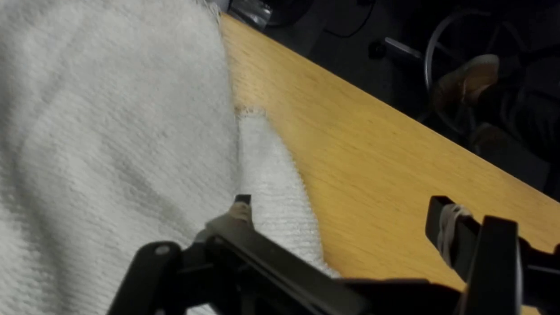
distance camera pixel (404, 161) Around 283 millimeters.
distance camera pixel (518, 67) Around 1113 millimeters.
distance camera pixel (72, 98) Around 219 millimeters.
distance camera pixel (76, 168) Around 216 millimeters.
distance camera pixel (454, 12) Around 1206 millimeters.
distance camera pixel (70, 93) Around 219 millimeters.
